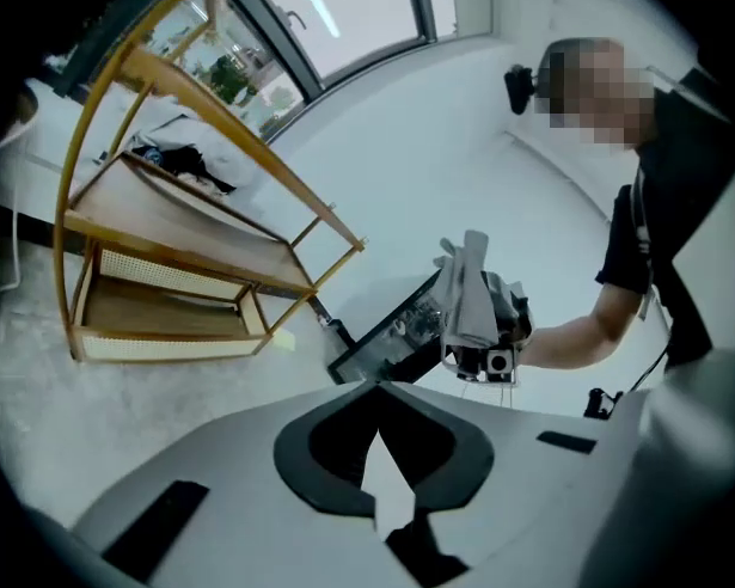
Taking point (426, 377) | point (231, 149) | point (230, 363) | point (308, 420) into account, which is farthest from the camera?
point (426, 377)

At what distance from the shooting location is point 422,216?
1.34 meters

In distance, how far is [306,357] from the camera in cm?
103.0

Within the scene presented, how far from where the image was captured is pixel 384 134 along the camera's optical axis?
69.6 cm

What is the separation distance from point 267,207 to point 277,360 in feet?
2.39

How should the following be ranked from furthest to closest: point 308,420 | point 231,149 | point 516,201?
point 516,201 → point 231,149 → point 308,420

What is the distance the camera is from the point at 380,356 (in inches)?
39.95

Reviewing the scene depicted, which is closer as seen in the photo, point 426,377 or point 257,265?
point 257,265

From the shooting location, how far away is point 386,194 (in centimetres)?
104.0

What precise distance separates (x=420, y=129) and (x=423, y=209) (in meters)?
0.64

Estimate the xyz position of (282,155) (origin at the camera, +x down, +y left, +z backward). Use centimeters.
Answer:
(-55.8, 34.5, -59.0)

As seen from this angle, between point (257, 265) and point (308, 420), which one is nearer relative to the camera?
point (308, 420)

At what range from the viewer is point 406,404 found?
0.243ft

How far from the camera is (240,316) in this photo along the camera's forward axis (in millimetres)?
635

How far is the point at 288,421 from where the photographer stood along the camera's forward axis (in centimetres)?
6.0

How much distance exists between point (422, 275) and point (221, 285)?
1212 mm

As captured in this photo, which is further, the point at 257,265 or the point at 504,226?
the point at 504,226

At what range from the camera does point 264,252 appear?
545mm

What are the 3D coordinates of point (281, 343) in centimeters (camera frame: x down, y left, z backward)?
(27.3, 47.5, -92.7)

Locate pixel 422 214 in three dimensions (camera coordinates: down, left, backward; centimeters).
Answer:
(-63.8, -43.7, -134.2)

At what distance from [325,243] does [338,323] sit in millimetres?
667

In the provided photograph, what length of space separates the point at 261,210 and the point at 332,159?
1.248 feet

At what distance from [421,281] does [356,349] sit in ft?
2.25
